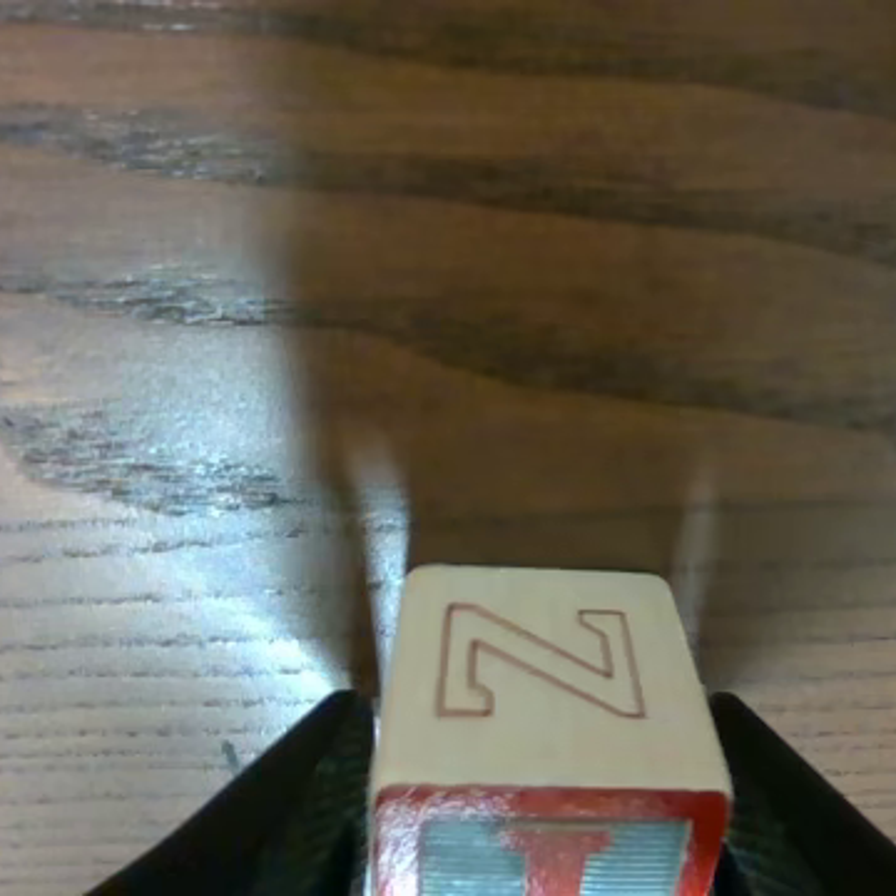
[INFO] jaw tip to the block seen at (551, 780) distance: 0.03m
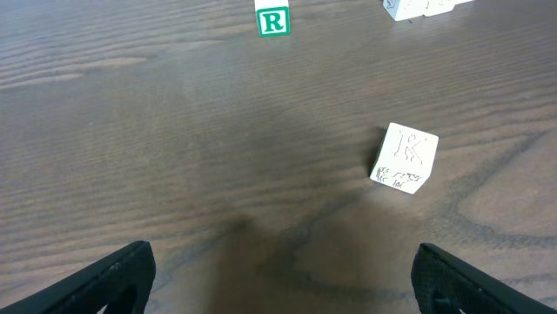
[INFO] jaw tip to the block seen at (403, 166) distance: 0.11m
